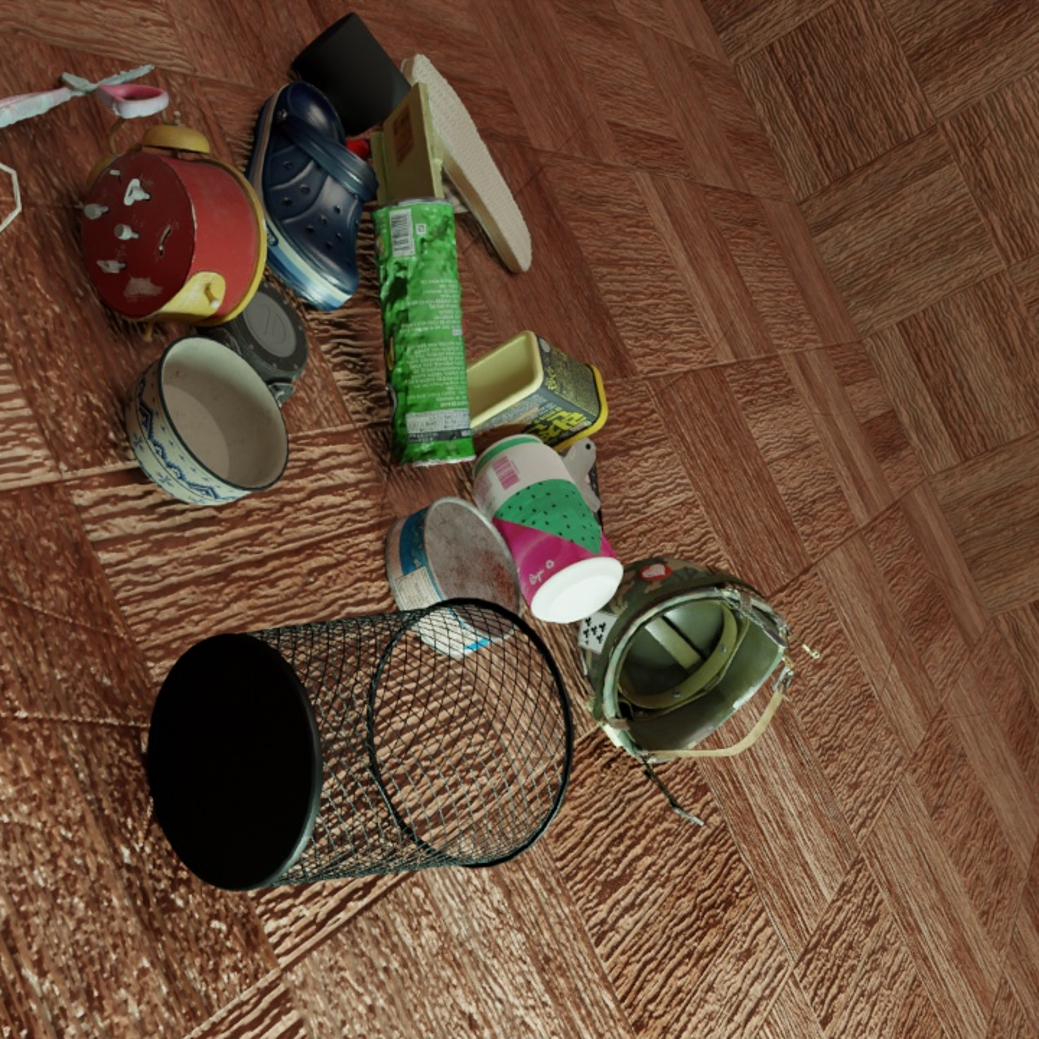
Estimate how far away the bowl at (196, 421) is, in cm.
90.2
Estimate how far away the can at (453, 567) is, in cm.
111.3
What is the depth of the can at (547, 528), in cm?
119.9
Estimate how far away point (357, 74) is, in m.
1.26
